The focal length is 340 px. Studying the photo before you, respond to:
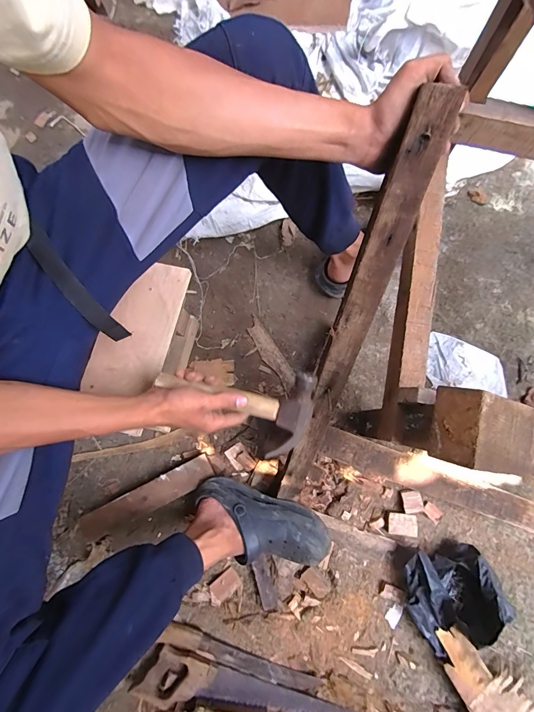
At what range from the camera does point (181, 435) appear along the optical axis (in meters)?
0.770

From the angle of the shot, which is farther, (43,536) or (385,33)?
(385,33)

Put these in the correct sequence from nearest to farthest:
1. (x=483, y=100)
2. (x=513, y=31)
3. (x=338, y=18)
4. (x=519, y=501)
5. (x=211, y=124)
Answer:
1. (x=211, y=124)
2. (x=513, y=31)
3. (x=483, y=100)
4. (x=519, y=501)
5. (x=338, y=18)

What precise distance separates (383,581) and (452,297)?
2.075 feet

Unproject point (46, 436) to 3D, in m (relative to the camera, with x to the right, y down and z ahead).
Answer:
(-0.238, 0.086, 0.376)

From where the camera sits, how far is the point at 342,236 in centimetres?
63.4

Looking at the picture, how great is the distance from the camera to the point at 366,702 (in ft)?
2.160

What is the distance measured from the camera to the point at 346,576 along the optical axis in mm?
703

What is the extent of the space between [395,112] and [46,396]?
0.475 m

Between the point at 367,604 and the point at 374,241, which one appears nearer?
the point at 374,241

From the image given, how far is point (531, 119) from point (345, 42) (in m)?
0.613

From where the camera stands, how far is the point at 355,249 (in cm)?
67.8

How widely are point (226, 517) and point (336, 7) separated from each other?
1.290m

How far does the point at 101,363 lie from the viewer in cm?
54.9

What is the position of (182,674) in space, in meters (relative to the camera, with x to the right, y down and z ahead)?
(-0.160, 0.607, 0.662)

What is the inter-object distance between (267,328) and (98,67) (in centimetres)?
57.4

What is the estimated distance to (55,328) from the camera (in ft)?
1.396

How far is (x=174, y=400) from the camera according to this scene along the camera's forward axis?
431 mm

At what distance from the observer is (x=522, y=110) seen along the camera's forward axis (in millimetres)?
519

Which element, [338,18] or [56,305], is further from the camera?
[338,18]

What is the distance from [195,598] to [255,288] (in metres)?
0.681

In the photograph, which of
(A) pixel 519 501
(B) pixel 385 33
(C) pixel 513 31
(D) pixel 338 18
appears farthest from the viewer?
(D) pixel 338 18

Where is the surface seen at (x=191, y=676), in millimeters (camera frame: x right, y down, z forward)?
(-141, 605, 654)
